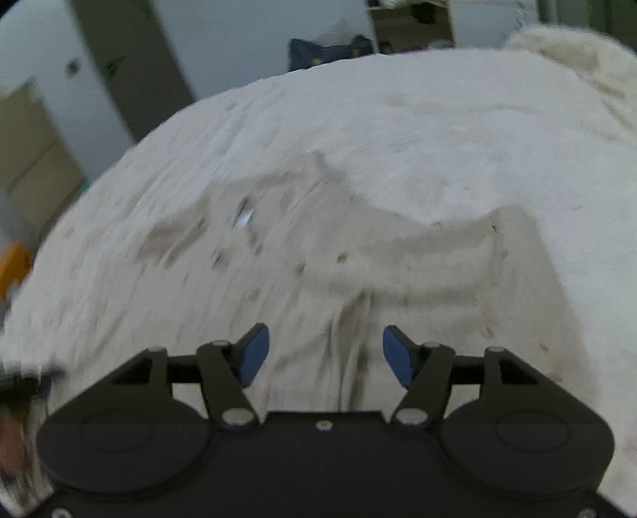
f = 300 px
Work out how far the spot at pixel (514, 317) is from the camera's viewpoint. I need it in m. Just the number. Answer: 0.188
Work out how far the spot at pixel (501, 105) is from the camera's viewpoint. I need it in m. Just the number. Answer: 0.402
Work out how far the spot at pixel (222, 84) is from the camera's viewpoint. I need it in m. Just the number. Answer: 1.931
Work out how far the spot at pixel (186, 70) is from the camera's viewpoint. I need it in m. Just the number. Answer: 1.865
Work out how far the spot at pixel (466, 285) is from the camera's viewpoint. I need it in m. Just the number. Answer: 0.215
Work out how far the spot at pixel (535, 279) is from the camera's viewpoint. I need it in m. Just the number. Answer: 0.200
